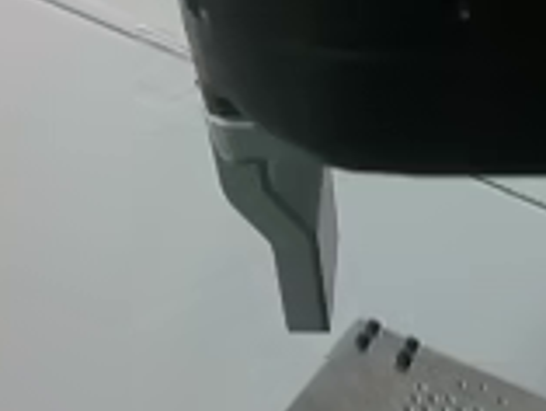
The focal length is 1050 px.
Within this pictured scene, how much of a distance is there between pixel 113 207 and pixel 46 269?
12.5 cm

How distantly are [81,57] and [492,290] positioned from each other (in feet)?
1.79

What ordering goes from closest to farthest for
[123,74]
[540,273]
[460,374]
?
[460,374]
[540,273]
[123,74]

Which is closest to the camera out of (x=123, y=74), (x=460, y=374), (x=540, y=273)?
(x=460, y=374)

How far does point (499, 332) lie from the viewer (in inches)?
46.98

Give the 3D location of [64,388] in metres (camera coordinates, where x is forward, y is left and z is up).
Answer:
(1.391, 0.261, -0.232)

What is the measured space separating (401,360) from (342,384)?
7.2 centimetres

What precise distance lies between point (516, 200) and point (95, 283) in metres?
0.53

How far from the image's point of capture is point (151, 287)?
131.9 cm

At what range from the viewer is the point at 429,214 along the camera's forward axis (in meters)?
1.19

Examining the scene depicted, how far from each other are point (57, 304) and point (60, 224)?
0.10 metres

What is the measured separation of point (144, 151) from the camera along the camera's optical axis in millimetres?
1281

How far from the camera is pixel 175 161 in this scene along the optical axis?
50.05 inches

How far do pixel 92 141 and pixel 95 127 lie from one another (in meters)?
0.02

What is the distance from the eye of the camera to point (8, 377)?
1.41 meters

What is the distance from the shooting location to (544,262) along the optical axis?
1156 millimetres

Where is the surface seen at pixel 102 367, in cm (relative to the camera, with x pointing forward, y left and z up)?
(136.7, 21.0, -20.3)

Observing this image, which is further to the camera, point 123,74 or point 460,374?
point 123,74

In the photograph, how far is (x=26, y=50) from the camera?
51.19 inches

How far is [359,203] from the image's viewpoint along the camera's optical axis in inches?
47.71

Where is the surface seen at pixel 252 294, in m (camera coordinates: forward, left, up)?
(1.279, 0.025, -0.106)

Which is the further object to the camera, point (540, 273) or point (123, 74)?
point (123, 74)
